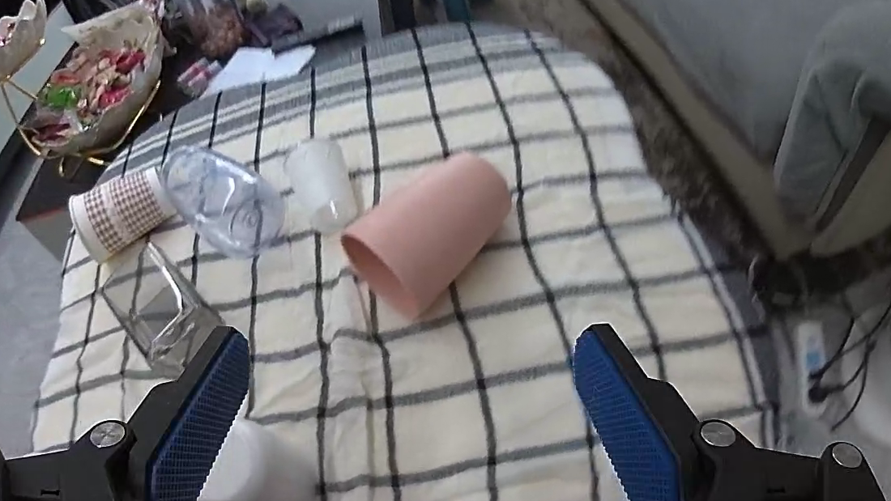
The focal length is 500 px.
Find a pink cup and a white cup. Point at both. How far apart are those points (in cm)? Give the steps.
Pink cup: at (424, 233), depth: about 30.2 cm
White cup: at (316, 164), depth: about 38.9 cm
Offset in the image plane: about 9.6 cm
Depth offset = 38.9 - 30.2 = 8.7 cm
Total distance = sqrt(offset in the image plane^2 + depth offset^2) = sqrt(9.6^2 + 8.7^2) = 13.0 cm
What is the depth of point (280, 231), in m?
0.399
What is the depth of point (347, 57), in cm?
55.8
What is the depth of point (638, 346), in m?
0.284
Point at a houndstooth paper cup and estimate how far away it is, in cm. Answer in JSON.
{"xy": [118, 211], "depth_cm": 39.6}
